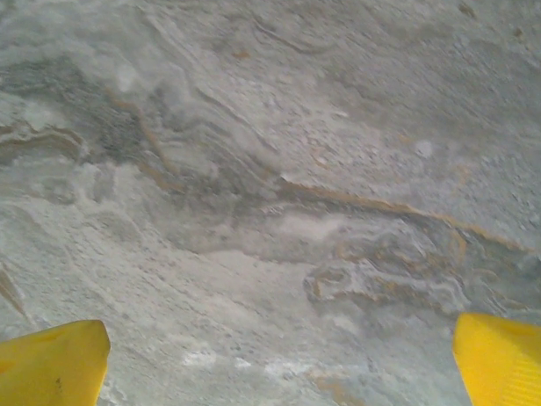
What distance separates pixel (475, 131) from the camera?
20.3cm
Say how far pixel (183, 362) is from pixel (138, 229).
8.6cm
Could you estimate how far pixel (427, 48) is from the camera?
19.8cm
Please give distance of pixel (368, 211) from pixel (84, 141).
17.0cm
If you stretched a string from pixel (427, 48) straight to pixel (475, 131), how long would it be?
5.6cm
Along the viewing direction, how far away is pixel (368, 211)?
20.5cm
Is pixel (183, 362) less than 17cm from the camera? Reply YES or NO.
NO
Range to pixel (138, 229)?
20.3cm
